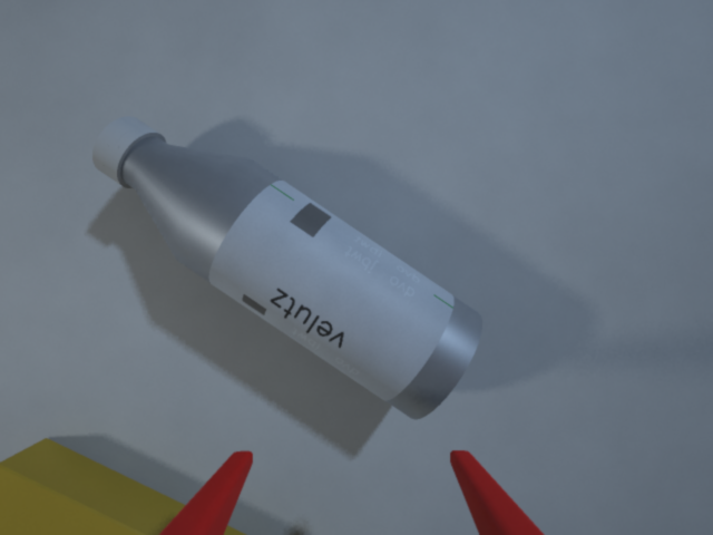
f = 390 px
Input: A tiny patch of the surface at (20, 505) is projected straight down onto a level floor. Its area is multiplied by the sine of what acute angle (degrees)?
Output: 90 degrees
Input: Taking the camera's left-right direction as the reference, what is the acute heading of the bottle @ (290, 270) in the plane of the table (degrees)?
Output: 34 degrees
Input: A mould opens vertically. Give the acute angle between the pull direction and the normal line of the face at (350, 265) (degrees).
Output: 27 degrees
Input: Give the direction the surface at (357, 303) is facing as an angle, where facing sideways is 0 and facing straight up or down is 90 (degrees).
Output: 86 degrees
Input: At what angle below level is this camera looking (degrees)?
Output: 88 degrees
